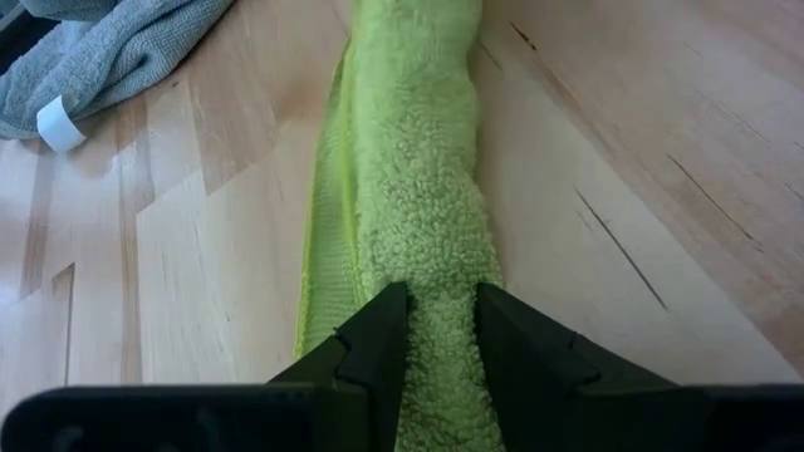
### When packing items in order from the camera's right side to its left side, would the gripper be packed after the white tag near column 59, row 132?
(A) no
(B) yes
(A) no

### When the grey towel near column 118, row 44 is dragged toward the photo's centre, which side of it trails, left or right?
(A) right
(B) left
(B) left

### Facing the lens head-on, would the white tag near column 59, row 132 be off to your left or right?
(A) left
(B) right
(B) right

